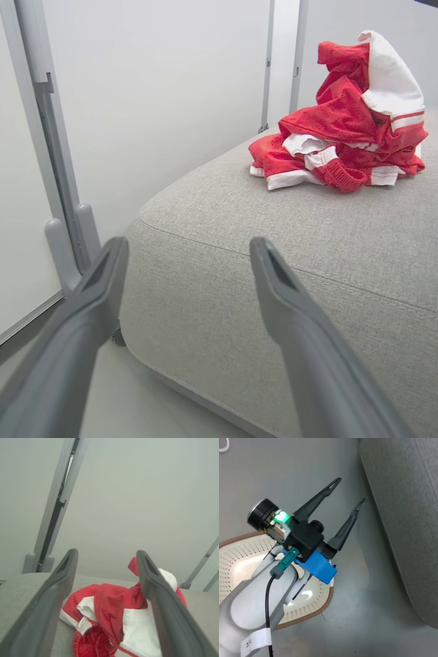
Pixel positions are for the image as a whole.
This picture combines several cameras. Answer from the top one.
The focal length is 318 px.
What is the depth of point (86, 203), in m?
0.695
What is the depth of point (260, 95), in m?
1.389
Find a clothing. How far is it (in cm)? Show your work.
Pixel: (341, 140)
Edge pixels: (328, 42), (342, 191)
Apparent size = √((342 - 328)² + (191 - 42)²) = 150 px
Actual size ≈ 17.7 cm
Distance from the camera = focal length · actual size / apparent size = 318 · 17.7 / 150 = 37.5 cm
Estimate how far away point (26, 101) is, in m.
0.529
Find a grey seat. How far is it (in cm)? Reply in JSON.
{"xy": [433, 273], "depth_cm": 26.7}
